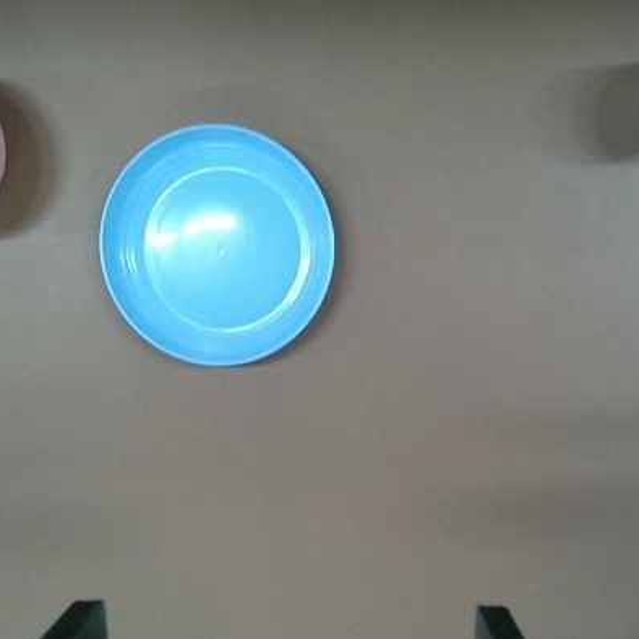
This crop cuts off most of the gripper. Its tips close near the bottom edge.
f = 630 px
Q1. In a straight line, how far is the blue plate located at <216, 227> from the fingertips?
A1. 44.0 cm.

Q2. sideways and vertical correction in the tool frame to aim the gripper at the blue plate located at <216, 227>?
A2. Left 9.1 cm, then up 15.7 cm.

